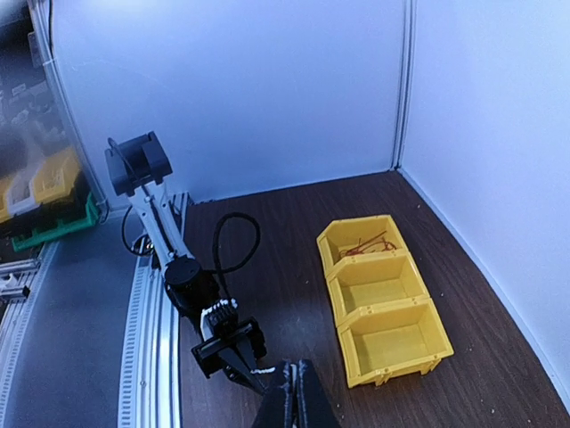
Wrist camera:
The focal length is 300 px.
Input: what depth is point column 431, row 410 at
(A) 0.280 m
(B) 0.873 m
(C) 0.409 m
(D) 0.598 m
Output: (C)
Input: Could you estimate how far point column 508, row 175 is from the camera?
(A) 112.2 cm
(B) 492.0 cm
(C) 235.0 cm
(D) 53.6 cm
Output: (D)
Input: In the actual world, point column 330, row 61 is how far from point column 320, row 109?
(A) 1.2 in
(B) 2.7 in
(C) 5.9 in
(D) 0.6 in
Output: (C)
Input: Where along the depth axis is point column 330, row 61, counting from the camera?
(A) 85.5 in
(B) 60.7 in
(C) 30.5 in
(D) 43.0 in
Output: (C)
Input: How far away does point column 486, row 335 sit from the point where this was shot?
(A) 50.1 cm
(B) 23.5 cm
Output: (A)
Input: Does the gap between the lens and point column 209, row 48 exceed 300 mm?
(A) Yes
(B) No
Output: (A)
